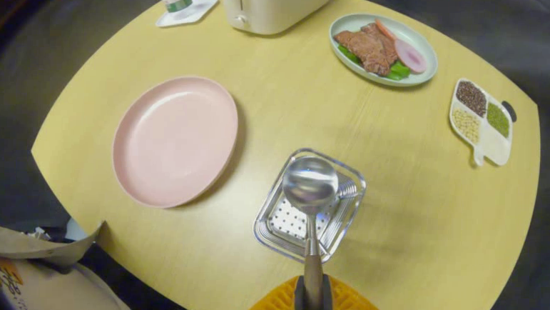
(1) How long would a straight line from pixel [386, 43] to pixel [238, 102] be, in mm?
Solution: about 269 mm
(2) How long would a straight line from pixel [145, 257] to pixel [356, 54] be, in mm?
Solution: about 485 mm
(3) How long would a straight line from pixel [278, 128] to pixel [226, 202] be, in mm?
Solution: about 137 mm
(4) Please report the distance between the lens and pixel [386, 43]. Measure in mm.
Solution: about 325 mm
